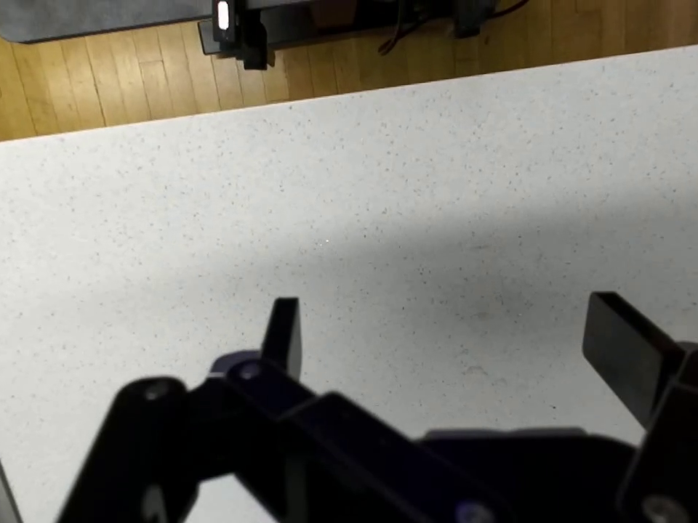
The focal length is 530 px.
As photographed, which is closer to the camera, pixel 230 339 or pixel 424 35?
pixel 230 339

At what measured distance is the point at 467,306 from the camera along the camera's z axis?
537mm

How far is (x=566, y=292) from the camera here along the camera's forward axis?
1.755ft

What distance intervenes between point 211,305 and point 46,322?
0.551 feet

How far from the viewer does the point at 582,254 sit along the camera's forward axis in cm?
52.4

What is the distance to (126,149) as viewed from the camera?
486 millimetres

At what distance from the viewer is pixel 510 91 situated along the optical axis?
47.9cm

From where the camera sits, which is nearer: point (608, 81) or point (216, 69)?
point (608, 81)

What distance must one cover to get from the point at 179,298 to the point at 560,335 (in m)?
0.390

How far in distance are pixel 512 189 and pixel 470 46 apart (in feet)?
3.123

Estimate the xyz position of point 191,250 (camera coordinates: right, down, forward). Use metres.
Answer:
(-0.153, -0.011, 0.514)

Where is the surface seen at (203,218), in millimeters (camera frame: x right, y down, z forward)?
(-139, -41, 505)

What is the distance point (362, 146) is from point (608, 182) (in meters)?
0.236

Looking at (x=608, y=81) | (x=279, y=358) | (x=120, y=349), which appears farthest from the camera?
(x=120, y=349)

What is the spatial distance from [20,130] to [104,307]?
1.093m

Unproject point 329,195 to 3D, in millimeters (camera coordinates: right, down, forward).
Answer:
(-18, -62, 502)

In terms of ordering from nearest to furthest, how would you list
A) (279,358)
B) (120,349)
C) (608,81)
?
(279,358) < (608,81) < (120,349)

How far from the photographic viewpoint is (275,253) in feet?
1.695

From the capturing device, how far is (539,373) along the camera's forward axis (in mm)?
560

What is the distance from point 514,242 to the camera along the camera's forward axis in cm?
51.9

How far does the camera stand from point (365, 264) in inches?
20.56

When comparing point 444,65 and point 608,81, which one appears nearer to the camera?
point 608,81

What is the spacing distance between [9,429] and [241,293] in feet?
0.976
